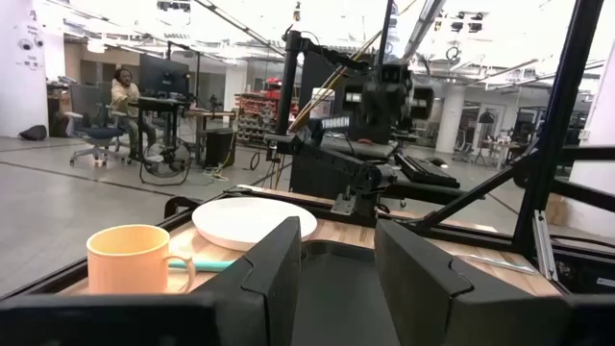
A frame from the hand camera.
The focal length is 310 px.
Q1. Q: Based on the wrist camera image, which vertical direction must the end effector shift to point directly at the cup at (129, 255)?
A1. down

Q2. Question for the scene: gripper goes 100 mm ahead in its facing direction — is the cup at (129, 255) still beyond it?
A2. yep

Q3. How far left/right must the TCP travel to sit in line with the cup at (129, 255)?
A3. 210 mm to the left

